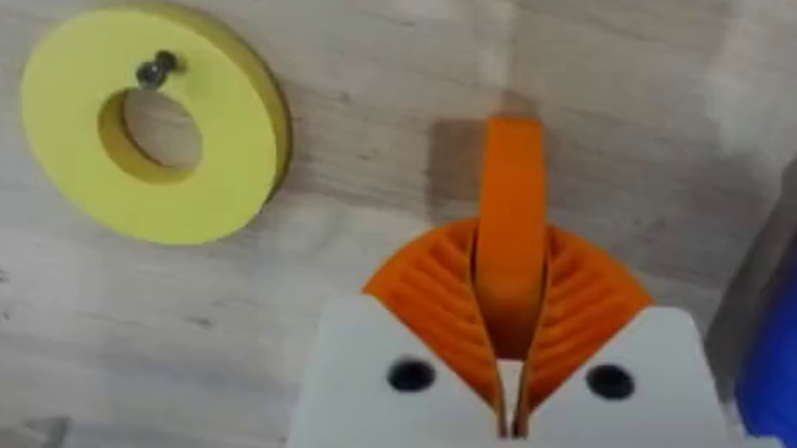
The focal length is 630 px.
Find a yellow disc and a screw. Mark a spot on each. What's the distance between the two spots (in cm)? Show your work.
Yellow disc: pixel (166, 205), depth ≈ 23.8 cm
Screw: pixel (156, 69), depth ≈ 20.1 cm
Difference in the image plane ≈ 4.7 cm
Depth difference = 23.8 - 20.1 = 3.7 cm
Straight-line distance = √(difference in the image plane² + depth difference²) = √(4.7² + 3.7²) = 6.0 cm
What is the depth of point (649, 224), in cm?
25.9
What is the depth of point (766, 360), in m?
0.25
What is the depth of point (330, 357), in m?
0.14
